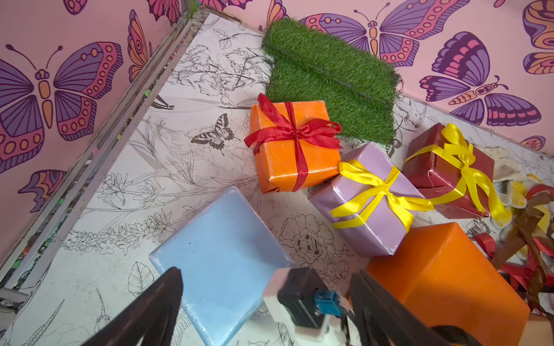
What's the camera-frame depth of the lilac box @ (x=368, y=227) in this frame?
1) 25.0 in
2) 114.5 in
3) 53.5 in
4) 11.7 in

4) 11.7 in

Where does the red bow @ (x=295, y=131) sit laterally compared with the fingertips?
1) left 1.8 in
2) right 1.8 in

2) right 1.8 in

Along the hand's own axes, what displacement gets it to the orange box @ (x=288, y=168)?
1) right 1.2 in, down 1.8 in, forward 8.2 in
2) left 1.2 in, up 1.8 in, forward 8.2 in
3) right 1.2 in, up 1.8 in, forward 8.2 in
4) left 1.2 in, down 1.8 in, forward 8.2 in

1) right 1.2 in, down 1.8 in, forward 8.2 in

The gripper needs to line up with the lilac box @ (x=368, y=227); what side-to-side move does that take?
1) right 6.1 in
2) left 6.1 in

1) right 6.1 in

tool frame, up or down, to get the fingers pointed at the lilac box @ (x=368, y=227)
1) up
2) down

2) down

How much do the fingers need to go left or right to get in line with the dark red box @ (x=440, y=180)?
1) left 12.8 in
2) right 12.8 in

2) right 12.8 in

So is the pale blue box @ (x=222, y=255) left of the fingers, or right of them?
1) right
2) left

2) left

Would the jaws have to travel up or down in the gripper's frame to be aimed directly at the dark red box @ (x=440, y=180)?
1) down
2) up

1) down

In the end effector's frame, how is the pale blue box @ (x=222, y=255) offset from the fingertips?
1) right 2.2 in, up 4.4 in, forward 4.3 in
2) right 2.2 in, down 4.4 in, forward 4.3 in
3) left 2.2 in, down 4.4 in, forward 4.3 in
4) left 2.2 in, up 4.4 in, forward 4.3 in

3) left 2.2 in, down 4.4 in, forward 4.3 in

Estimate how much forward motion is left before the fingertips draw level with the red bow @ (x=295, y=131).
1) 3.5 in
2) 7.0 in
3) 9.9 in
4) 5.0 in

3) 9.9 in

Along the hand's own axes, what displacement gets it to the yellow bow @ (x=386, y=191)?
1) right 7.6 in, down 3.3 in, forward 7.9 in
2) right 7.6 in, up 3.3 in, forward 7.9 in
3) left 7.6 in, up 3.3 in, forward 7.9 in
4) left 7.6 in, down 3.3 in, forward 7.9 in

1) right 7.6 in, down 3.3 in, forward 7.9 in

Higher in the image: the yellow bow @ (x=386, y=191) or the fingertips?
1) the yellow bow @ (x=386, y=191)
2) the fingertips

1) the yellow bow @ (x=386, y=191)

